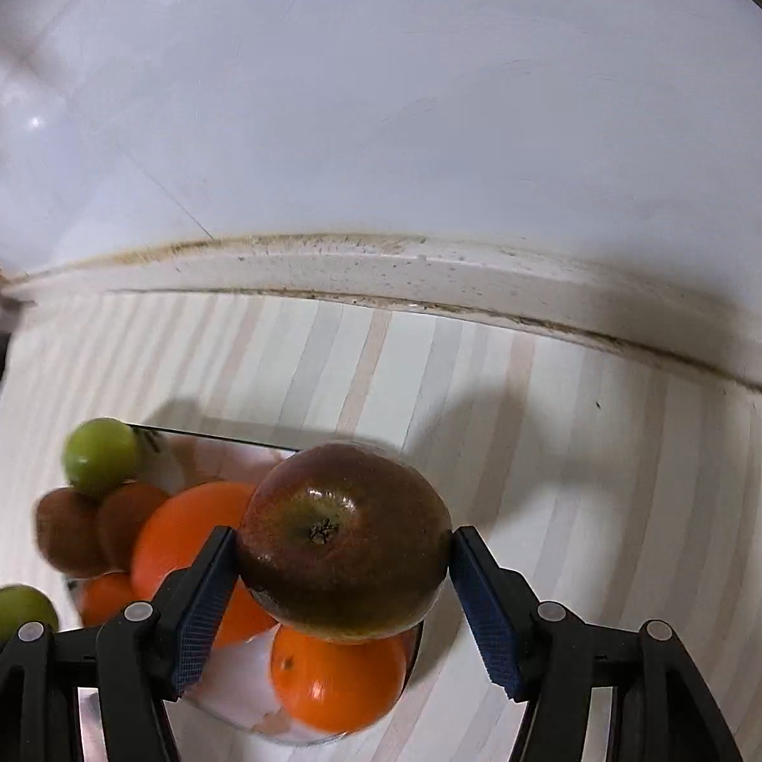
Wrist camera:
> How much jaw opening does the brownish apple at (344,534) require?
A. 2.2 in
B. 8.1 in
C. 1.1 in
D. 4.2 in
A.
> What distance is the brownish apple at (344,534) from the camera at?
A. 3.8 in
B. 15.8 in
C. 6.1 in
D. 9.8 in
A.
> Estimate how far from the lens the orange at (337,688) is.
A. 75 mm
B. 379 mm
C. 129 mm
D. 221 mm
C.
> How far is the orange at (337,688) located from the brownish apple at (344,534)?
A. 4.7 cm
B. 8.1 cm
B.
